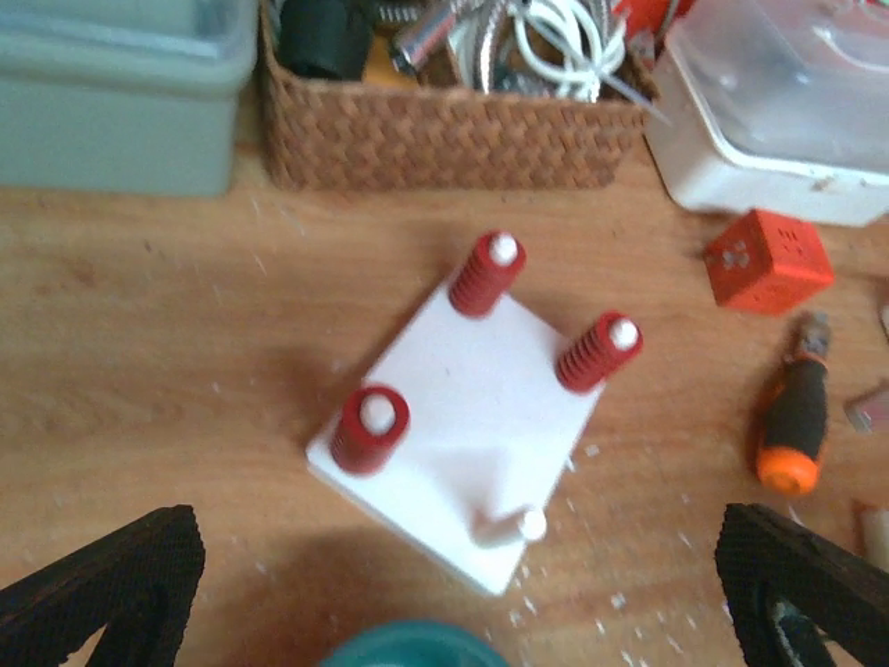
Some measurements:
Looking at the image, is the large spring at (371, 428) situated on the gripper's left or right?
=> Pretty sure it's left.
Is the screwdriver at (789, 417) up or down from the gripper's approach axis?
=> For pointing at the screwdriver at (789, 417), the required vertical shift in the gripper frame is down.
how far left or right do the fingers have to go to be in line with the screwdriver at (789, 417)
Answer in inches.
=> 8.7 in to the right, roughly.
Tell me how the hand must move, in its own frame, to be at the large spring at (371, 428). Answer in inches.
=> Move 1.4 in to the left, 2.4 in down and 4.7 in forward.
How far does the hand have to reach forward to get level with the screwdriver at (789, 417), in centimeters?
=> I'd say 23.3 cm.
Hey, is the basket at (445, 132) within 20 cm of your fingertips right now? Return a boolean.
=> false
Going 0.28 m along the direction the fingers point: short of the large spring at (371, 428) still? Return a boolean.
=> false
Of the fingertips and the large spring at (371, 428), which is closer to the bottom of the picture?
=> The fingertips are closer to the bottom edge than the large spring at (371, 428).
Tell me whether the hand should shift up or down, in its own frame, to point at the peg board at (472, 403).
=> To aim directly at the peg board at (472, 403), the end effector must shift, in its own frame, down.
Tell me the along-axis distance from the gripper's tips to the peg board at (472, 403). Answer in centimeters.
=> 19.3 cm from the fingertips.
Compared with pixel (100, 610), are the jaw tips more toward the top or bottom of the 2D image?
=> The jaw tips are nearer the top of the 2D image than pixel (100, 610).
